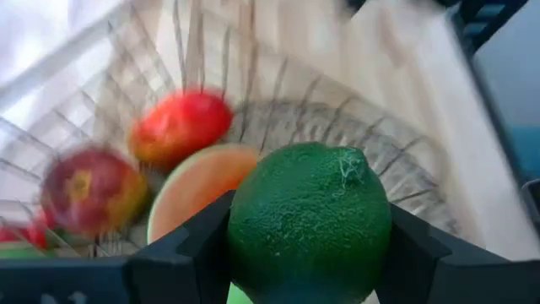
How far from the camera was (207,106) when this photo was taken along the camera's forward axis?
0.253 meters

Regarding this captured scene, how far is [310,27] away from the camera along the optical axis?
1.374ft

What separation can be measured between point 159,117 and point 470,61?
447 mm

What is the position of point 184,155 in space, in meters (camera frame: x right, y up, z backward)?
(-0.081, -0.001, -0.252)

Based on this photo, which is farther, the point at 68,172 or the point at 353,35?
the point at 353,35

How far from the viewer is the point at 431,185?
32.2cm

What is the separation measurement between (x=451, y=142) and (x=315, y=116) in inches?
7.03

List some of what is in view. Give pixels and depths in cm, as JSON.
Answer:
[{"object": "green lime", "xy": [310, 224], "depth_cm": 6.6}]

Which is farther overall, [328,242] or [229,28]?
[229,28]

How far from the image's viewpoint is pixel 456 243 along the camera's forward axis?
6.4cm

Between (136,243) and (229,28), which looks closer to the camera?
(136,243)

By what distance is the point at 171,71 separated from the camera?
0.369m

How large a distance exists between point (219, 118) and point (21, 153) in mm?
245

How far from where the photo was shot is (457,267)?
0.176 feet

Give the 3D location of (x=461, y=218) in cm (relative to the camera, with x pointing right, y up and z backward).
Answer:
(21.5, -7.2, -30.7)

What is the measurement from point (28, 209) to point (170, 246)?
0.325 meters

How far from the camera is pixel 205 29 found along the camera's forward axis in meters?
0.403

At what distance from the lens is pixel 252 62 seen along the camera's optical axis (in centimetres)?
38.3
